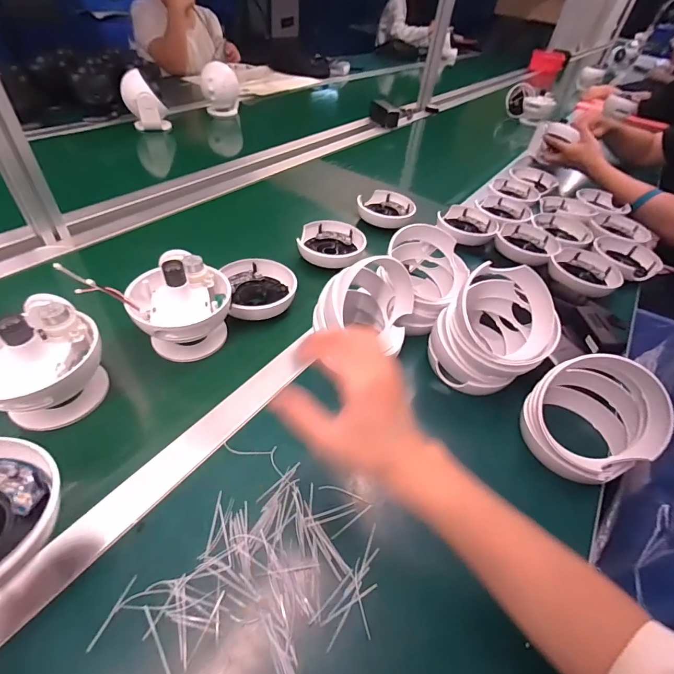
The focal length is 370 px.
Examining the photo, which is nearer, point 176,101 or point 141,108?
point 141,108

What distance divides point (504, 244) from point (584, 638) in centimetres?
60.3

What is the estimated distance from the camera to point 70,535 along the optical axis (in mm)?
337

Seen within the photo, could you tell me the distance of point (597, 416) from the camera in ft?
1.466

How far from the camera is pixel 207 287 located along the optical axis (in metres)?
0.468

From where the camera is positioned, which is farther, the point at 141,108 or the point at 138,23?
the point at 138,23

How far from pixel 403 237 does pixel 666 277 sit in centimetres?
97.8

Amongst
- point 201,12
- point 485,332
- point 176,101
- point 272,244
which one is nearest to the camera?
point 485,332

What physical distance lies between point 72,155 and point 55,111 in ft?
0.401

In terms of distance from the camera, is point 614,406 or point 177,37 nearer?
point 614,406

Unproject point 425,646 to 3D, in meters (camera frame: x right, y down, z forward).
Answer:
(0.074, 0.257, 0.306)

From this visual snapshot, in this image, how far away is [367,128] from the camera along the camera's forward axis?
4.212ft

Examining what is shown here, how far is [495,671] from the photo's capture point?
0.285 metres

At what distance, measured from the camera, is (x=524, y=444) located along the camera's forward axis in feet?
1.392

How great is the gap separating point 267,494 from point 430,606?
0.566 feet

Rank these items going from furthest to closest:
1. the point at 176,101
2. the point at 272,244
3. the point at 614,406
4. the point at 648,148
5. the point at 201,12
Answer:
the point at 201,12 > the point at 176,101 > the point at 648,148 > the point at 272,244 > the point at 614,406

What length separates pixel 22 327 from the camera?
34.6 centimetres

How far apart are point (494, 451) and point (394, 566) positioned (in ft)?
0.556

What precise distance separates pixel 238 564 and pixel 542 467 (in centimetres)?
32.7

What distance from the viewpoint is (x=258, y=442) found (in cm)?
40.1

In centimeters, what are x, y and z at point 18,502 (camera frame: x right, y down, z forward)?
(-22.1, 11.5, 25.6)

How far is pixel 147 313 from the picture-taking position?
0.424 meters

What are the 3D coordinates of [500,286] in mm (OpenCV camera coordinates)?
(211, -66, 476)
